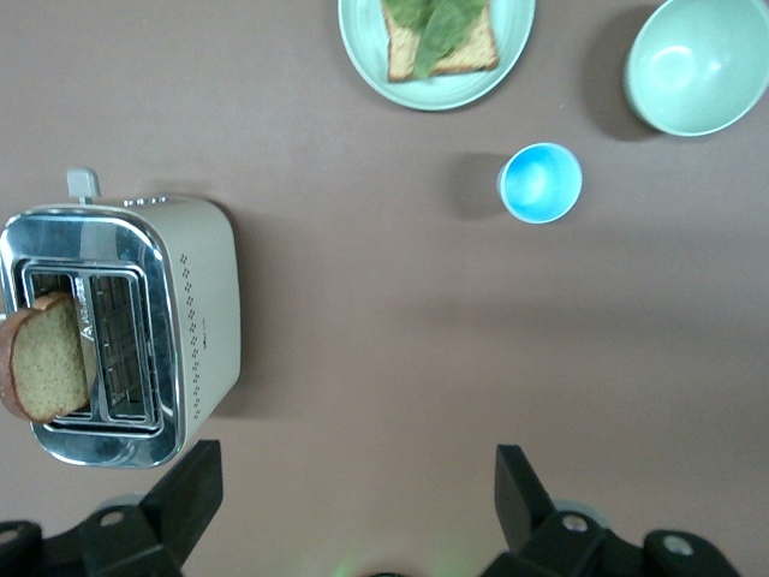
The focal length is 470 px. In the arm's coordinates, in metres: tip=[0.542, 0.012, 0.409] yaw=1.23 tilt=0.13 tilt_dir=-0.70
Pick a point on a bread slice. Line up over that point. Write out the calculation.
Bread slice: pixel (46, 370)
Spot straight below the gripper: (395, 273)
Error right in the picture ~ -0.291 m
Error up in the picture ~ -0.045 m
Picture right, in the arm's axes = (cos(yaw), sin(yaw)) = (cos(1.23), sin(1.23)) = (0.334, 0.942)
Picture up, in the arm's axes = (-sin(yaw), cos(yaw)) = (-0.942, 0.334)
Move = error right * picture right + error up * picture up = -0.291 * (0.334, 0.942) + (-0.045) * (-0.942, 0.334) = (-0.055, -0.289) m
New position = tip + move = (0.542, 0.012) + (-0.055, -0.289) = (0.487, -0.277) m
Length of the move = sqrt((-0.055)**2 + (-0.289)**2) = 0.294 m
Lined up to begin with (within 0.02 m)? 0.294 >= 0.02, so no
